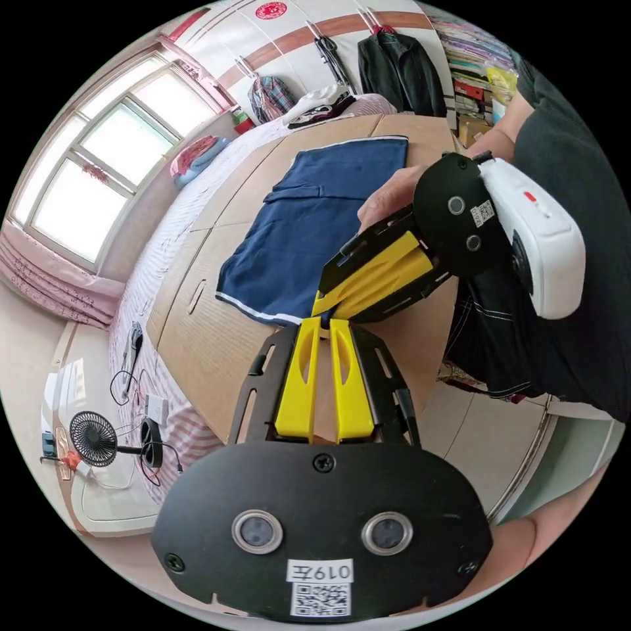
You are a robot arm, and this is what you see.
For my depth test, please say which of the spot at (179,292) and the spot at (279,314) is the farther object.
spot at (179,292)
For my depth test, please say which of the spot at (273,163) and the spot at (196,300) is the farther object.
spot at (273,163)
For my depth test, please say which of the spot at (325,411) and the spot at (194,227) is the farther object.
spot at (194,227)
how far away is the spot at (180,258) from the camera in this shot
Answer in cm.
108.2
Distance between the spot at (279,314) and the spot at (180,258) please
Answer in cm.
115.7
